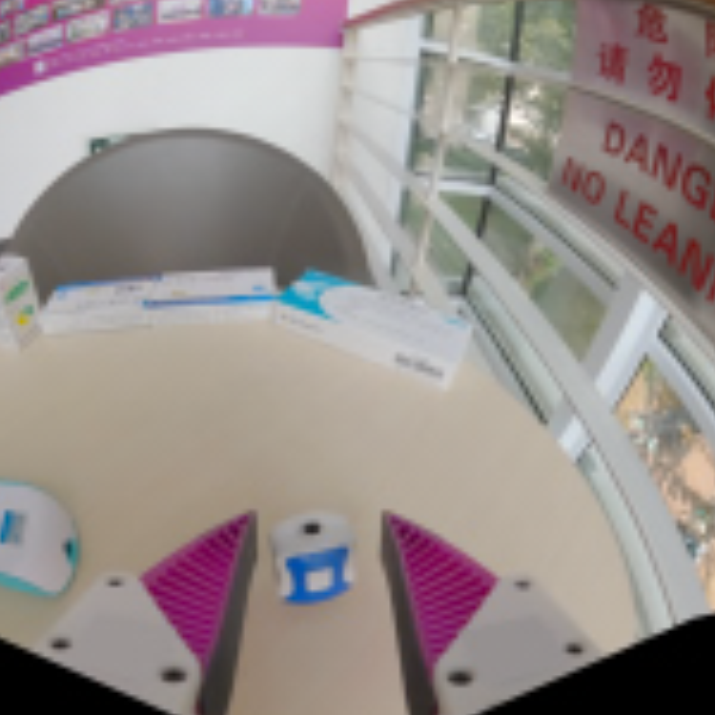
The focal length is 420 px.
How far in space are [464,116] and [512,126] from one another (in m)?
0.287

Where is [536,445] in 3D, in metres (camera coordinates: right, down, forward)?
(0.131, 0.063, 0.279)

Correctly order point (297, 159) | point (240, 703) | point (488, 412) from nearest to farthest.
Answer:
point (240, 703)
point (488, 412)
point (297, 159)

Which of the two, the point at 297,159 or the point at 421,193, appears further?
the point at 421,193

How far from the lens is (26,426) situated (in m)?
0.225

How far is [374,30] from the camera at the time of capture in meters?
1.557

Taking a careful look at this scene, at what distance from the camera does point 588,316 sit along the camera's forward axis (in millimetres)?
1721

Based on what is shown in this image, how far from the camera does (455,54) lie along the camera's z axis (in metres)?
0.665

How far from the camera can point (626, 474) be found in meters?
0.357

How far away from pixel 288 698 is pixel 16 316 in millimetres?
353

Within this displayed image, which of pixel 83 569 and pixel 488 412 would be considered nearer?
pixel 83 569

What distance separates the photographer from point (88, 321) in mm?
309

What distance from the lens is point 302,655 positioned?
158 millimetres

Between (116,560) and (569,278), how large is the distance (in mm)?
2105

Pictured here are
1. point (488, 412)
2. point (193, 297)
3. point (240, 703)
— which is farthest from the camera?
point (193, 297)

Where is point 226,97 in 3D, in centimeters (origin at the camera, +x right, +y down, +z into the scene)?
(-61.5, -128.1, 168.4)

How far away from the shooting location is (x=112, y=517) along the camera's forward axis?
195 mm

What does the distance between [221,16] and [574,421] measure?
2372mm

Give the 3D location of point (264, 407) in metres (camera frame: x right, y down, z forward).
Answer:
(-0.063, 0.034, 0.277)

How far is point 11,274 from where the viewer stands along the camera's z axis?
0.255 m

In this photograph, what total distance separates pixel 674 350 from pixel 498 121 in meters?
1.647

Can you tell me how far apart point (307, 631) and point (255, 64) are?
2.153m

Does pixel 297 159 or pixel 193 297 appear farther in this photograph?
pixel 297 159
